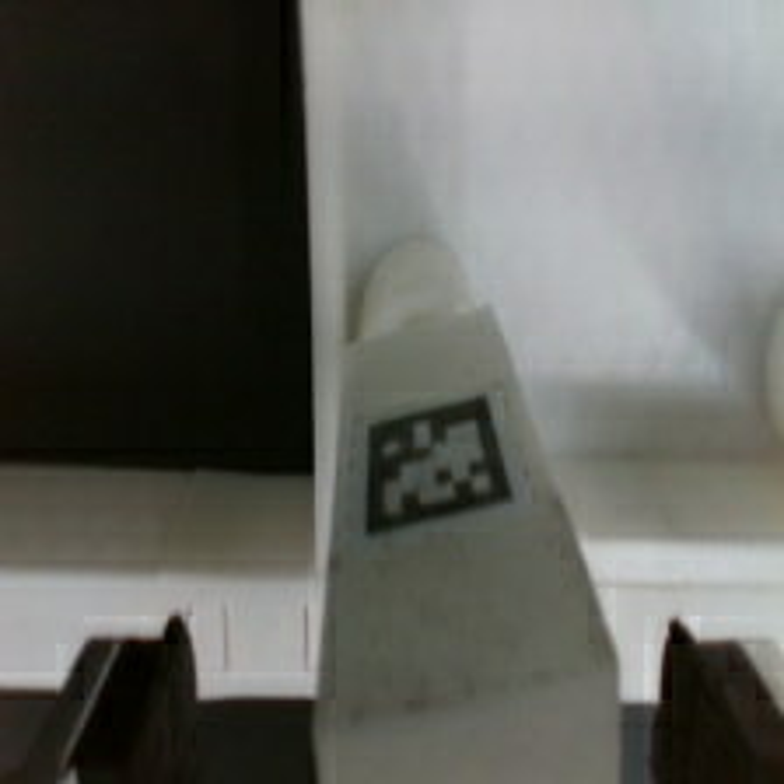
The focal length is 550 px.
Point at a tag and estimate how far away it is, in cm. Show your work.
Pixel: (435, 463)
Edge pixels: (368, 479), (497, 447)
Size in pixels = √((497 - 368)² + (479 - 447)²) = 133 px
Physical size ≈ 2.1 cm
Depth = focal length · physical size / size in pixels = 550 · 2.1 / 133 = 8.7 cm
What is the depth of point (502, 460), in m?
0.085
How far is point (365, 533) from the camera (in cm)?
7.9
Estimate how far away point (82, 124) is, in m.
0.139
